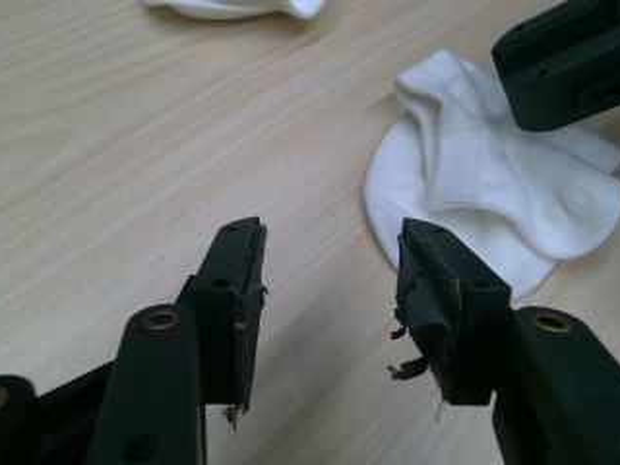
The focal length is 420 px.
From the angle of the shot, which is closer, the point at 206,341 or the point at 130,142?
the point at 206,341

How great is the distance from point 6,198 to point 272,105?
0.105 metres

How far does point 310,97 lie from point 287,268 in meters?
0.084

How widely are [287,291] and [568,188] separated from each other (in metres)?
0.122

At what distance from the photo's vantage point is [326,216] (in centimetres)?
15.2

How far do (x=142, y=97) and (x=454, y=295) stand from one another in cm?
15.3

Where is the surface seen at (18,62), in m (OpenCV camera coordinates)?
(-0.125, -0.073, 0.175)

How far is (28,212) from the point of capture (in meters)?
0.138

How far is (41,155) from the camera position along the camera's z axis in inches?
5.93

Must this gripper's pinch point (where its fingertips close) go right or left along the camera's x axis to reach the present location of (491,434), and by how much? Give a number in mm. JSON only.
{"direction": "right", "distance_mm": 45}

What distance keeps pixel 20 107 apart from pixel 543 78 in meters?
0.191

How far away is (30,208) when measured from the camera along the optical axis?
13.9 centimetres

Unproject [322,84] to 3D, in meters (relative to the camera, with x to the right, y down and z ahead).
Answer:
(0.006, -0.067, 0.189)

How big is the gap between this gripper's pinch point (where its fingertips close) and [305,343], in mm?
29

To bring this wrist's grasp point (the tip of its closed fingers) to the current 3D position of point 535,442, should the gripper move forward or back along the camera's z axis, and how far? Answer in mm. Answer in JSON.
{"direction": "back", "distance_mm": 51}

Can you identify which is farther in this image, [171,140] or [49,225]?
[171,140]

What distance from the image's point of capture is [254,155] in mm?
163

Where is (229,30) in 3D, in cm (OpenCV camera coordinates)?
(-3.9, -9.9, 20.3)

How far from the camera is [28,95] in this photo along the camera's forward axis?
0.542 feet

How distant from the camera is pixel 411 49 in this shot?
8.34 inches

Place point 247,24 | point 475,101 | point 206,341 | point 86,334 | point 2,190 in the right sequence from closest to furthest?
point 206,341 → point 86,334 → point 2,190 → point 475,101 → point 247,24

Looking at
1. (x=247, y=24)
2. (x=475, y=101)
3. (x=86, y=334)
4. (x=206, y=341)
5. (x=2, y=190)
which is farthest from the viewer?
(x=247, y=24)

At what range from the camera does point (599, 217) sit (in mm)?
164

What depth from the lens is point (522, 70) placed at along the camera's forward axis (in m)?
0.149

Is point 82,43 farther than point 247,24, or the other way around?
point 247,24

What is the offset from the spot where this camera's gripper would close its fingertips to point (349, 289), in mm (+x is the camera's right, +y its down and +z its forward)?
(7, 11, 23)
